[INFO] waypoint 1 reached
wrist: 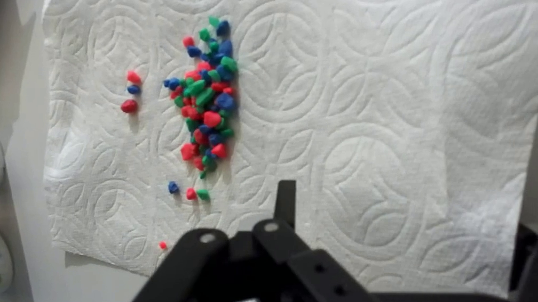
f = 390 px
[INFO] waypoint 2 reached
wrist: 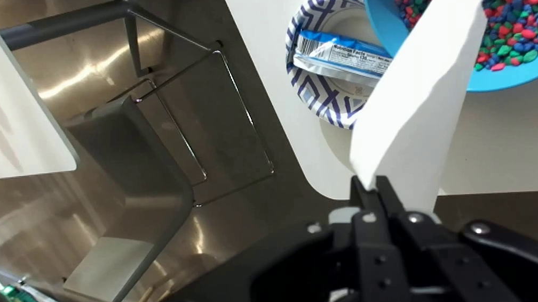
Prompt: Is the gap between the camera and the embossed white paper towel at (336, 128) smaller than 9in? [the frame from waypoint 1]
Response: yes

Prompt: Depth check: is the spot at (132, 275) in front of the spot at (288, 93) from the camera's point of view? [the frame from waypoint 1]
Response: no

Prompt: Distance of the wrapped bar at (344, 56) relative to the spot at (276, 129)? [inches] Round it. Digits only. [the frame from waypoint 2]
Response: 43

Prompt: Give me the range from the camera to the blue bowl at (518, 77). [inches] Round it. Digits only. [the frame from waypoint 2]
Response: 11

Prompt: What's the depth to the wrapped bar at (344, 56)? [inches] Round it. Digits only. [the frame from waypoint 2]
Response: 15

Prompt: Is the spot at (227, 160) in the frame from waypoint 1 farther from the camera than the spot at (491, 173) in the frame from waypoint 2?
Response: no

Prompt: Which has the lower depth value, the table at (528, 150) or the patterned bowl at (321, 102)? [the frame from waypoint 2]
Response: table

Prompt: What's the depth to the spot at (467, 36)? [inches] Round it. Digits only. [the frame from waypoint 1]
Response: 6

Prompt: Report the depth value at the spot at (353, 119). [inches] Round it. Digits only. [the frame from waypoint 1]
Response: 7

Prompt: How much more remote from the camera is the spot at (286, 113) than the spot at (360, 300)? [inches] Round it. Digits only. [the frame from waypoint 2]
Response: 18

